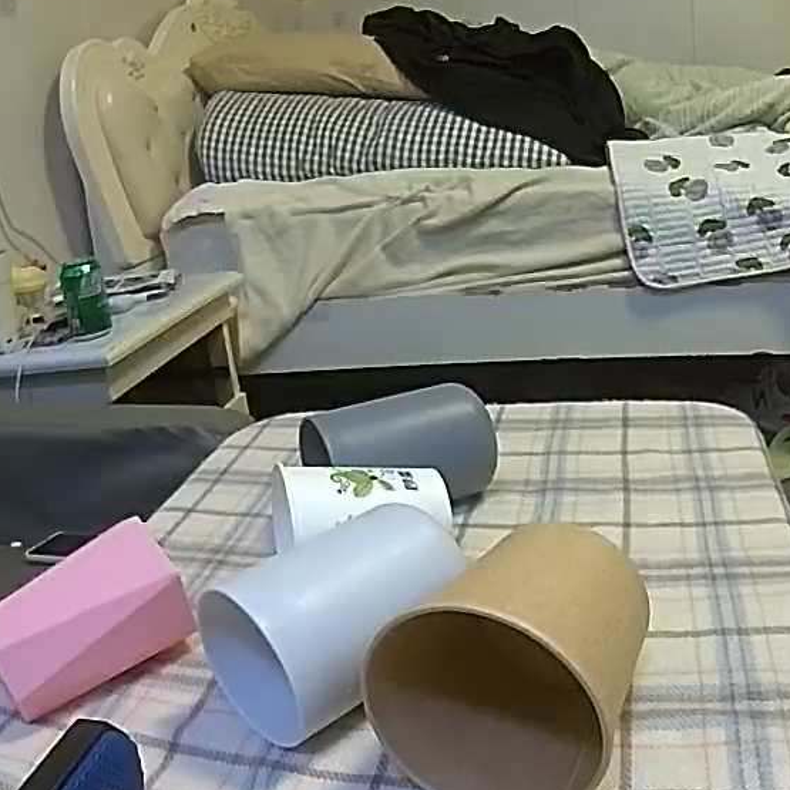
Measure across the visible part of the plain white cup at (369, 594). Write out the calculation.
Physical span ≈ 11.9 cm
Edge pixels: (222, 687), (455, 541)
Span in pixels = sqrt((455 - 222)^2 + (687 - 541)^2) = 275 px
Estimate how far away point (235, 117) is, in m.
1.730
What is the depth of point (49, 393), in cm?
111.7
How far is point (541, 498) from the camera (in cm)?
52.4
